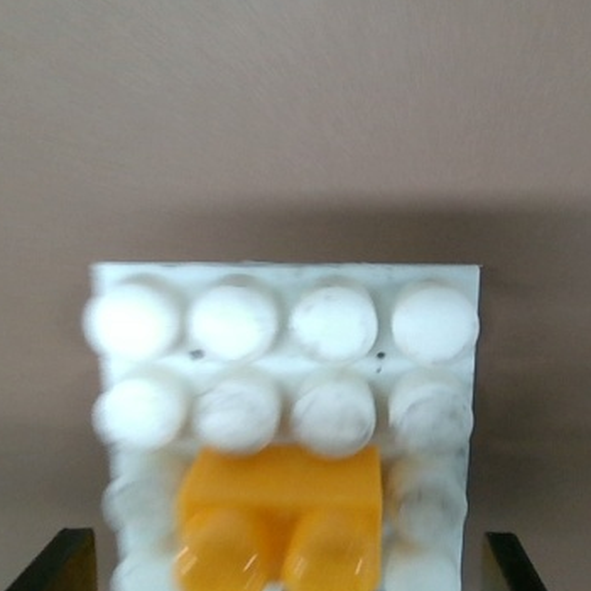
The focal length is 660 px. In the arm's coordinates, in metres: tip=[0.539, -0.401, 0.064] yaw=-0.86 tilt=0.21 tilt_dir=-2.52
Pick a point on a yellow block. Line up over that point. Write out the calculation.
Yellow block: pixel (281, 537)
Spot straight below the gripper: (297, 494)
Gap right in the picture ≈ -0.004 m
Gap up in the picture ≈ -0.011 m
Picture right, in the arm's axes = (cos(yaw), sin(yaw)) = (cos(-0.86), sin(-0.86)) = (0.652, -0.758)
Picture up, in the arm's axes = (-sin(yaw), cos(yaw)) = (0.758, 0.652)
Move = gap right × picture right + gap up × picture up = -0.004 × (0.652, -0.758) + (-0.011) × (0.758, 0.652) = (-0.011, -0.004) m
Goal = tip + move = (0.539, -0.401) + (-0.011, -0.004) = (0.528, -0.405) m
Length of the move = √((-0.011)² + (-0.004)²) = 0.012 m
Lined up before the move (within 0.02 m)? 0.012 < 0.02, so yes
